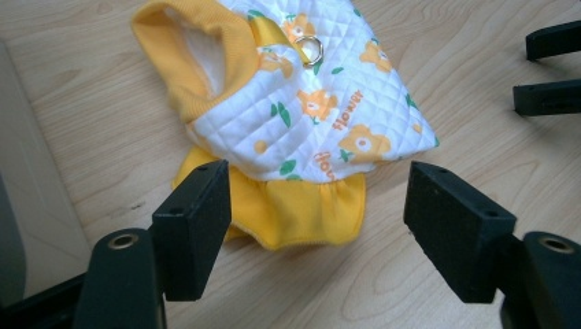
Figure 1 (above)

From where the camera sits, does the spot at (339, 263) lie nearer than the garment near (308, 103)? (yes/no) yes
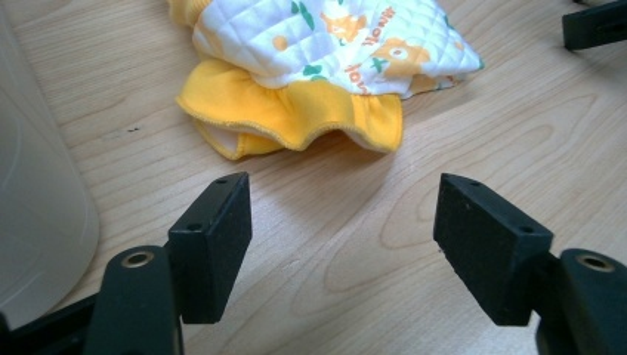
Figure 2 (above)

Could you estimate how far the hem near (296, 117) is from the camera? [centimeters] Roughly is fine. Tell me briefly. Maybe 13 cm.
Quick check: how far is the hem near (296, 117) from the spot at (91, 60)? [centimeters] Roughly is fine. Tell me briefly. Roughly 12 cm in a straight line.
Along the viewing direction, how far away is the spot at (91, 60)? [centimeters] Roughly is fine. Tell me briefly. Approximately 17 cm.
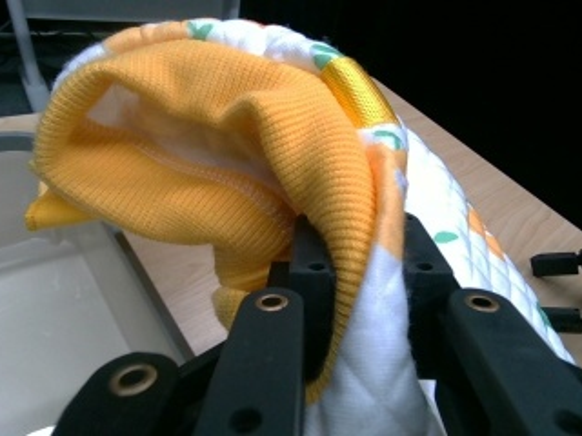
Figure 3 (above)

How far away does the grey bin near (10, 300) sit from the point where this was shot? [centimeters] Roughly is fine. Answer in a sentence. It's about 25 cm away.
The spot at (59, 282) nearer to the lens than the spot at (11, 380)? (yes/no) no
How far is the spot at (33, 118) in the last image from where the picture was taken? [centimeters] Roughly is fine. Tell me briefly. Somewhere near 38 cm.
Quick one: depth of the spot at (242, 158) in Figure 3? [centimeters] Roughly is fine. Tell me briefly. Maybe 10 cm.
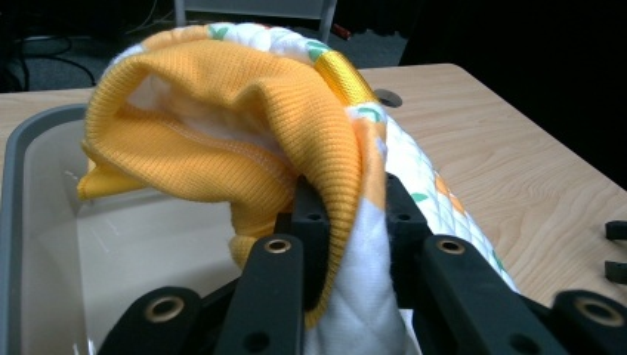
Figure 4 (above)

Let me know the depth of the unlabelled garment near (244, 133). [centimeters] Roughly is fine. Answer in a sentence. That's 11 cm.
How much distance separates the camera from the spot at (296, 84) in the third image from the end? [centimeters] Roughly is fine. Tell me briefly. 13 cm.
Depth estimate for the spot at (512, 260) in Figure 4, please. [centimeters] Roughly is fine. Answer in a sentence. It's about 33 cm away.
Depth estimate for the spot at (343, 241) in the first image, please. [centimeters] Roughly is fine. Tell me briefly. Depth: 14 cm.
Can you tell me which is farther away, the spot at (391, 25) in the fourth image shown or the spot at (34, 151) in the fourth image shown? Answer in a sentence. The spot at (391, 25) in the fourth image shown lies farther out.
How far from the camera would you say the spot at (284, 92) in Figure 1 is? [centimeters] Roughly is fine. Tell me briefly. 16 cm.
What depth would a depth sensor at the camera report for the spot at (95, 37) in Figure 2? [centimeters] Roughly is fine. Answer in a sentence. It's roughly 18 cm from the lens.
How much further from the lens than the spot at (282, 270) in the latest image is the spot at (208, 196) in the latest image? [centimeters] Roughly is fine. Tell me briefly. 4 cm behind.
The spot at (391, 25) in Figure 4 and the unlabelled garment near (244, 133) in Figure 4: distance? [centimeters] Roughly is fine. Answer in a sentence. It's about 253 cm.
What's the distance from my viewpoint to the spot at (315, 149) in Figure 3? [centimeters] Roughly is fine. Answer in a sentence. That's 9 cm.
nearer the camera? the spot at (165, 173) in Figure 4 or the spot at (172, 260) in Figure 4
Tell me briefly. The spot at (165, 173) in Figure 4.
